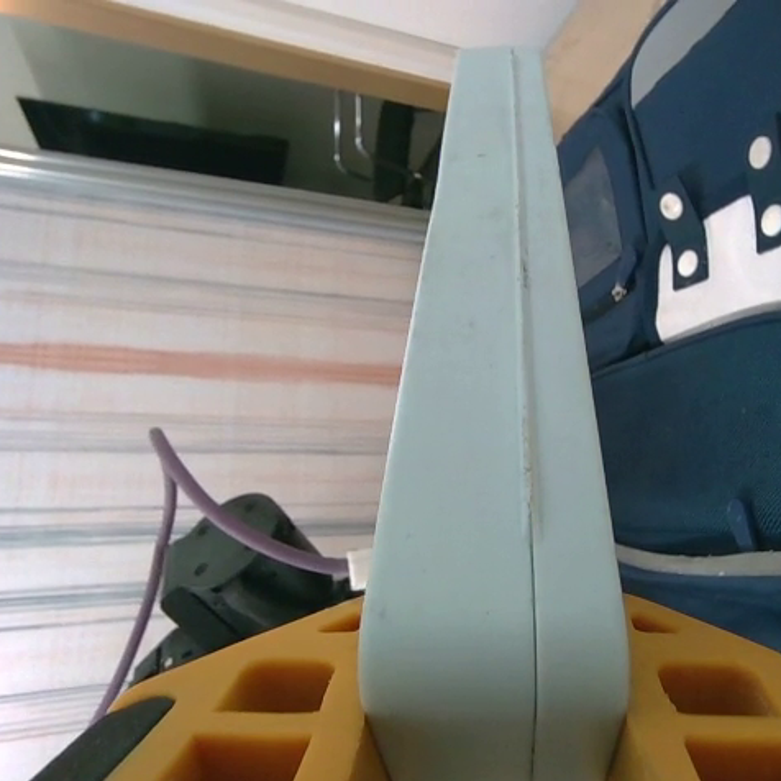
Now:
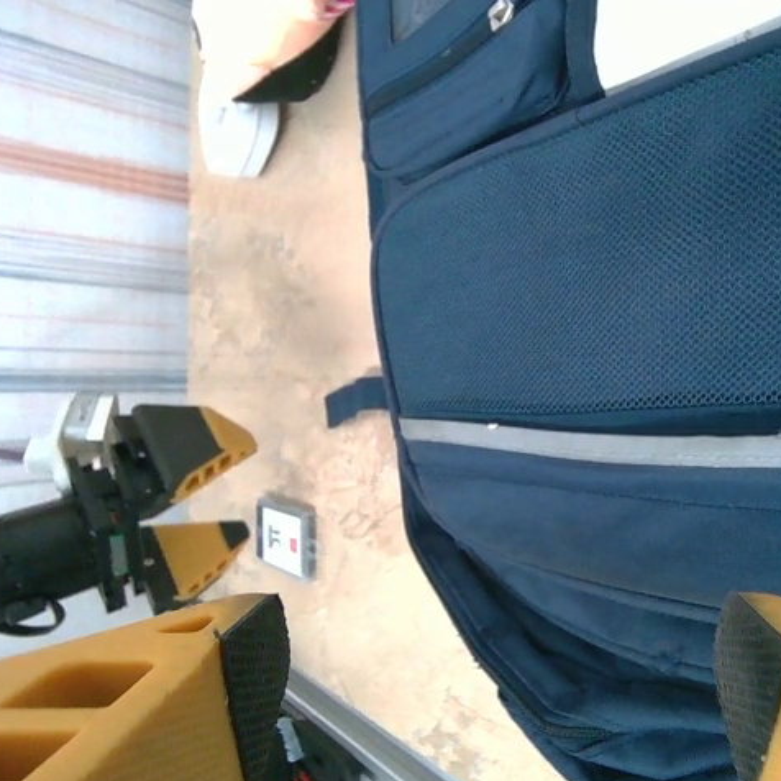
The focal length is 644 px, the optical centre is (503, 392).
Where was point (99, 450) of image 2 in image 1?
hidden
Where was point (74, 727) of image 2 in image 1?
on the gripper
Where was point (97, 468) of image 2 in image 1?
hidden
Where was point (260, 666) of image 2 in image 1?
on the gripper
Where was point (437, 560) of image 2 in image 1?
hidden
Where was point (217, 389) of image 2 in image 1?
hidden
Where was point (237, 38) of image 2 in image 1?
hidden
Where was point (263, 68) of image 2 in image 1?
hidden
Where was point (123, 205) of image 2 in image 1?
[391, 397]
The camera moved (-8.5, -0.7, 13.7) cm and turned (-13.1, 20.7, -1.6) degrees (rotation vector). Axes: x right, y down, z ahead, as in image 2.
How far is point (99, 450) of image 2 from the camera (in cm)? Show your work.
Match in image 1: hidden, so can't triangulate
Estimated depth ≈ 34.6 cm
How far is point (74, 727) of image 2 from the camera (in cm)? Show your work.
Match in image 1: it moves with the camera, so can't triangulate
Estimated depth ≈ 5.9 cm
